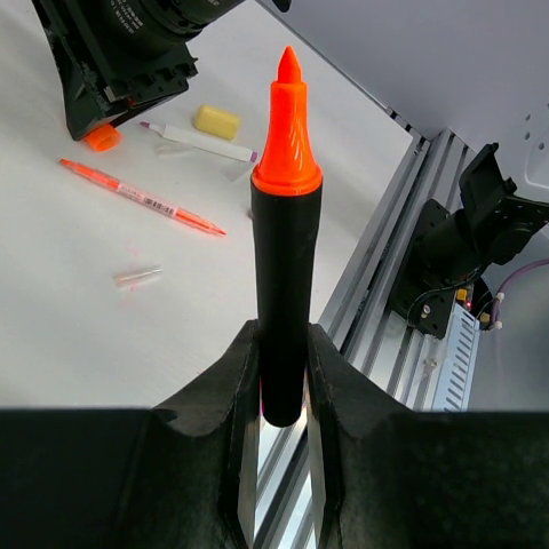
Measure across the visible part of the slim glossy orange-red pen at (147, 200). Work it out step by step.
True span ≈ 13.7 cm
Opposite edges: (60, 160), (224, 235)
Span in the image = √((224 - 60)² + (235 - 160)²) = 180 px
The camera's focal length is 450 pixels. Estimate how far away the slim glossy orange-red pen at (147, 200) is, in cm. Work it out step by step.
Distance from the camera = focal length × true span / span in the image = 450 × 13.7 / 180 = 34.2 cm
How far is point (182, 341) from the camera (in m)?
0.32
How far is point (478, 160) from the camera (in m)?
0.42
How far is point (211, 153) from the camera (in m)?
0.42
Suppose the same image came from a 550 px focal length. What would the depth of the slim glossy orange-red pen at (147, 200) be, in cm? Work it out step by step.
Distance from the camera = focal length × true span / span in the image = 550 × 13.7 / 180 = 41.9 cm
